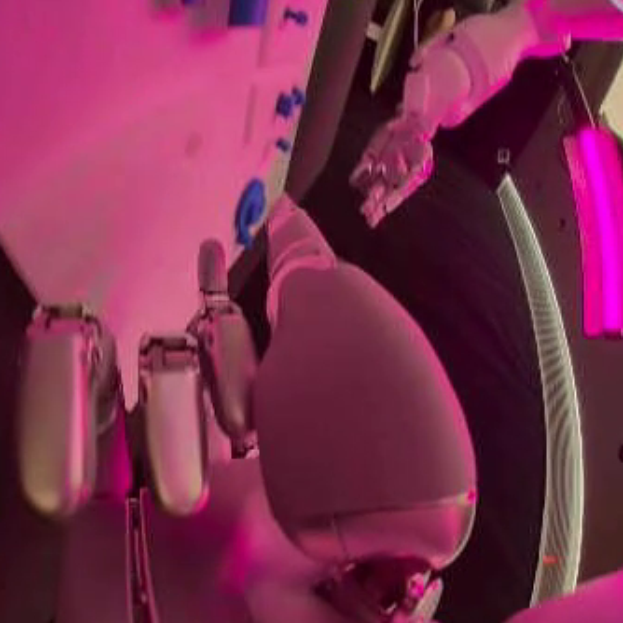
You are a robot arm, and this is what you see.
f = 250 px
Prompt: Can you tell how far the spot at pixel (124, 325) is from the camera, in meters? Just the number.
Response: 0.16

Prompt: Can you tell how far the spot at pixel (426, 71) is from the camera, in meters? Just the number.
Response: 0.29

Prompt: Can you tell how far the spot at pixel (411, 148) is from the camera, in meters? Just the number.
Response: 0.34

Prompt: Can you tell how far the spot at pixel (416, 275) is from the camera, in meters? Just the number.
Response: 1.41

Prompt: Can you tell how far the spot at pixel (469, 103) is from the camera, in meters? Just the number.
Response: 0.31

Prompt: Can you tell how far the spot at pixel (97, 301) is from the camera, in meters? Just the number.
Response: 0.12

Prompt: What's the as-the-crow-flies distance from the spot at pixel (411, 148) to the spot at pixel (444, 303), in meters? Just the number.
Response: 1.24

